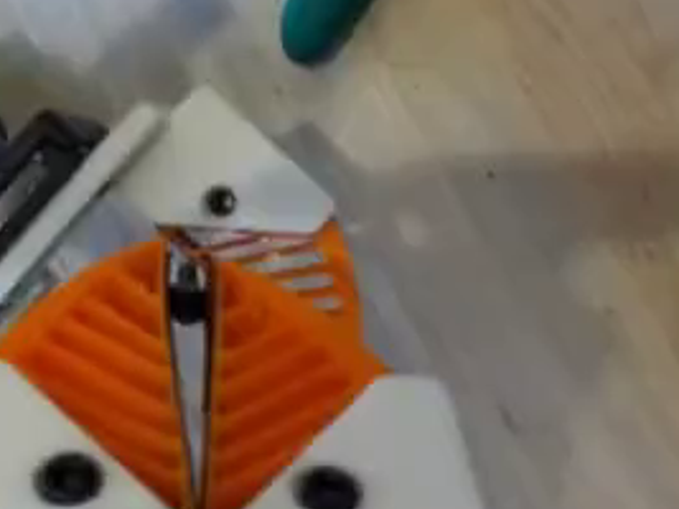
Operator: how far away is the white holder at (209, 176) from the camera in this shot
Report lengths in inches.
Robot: 10.0 inches or so.
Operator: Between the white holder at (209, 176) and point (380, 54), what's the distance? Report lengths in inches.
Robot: Roughly 7.5 inches in a straight line.
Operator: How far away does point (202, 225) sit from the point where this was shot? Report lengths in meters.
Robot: About 0.256 meters from the camera.
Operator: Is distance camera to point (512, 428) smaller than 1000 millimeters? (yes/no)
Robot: yes
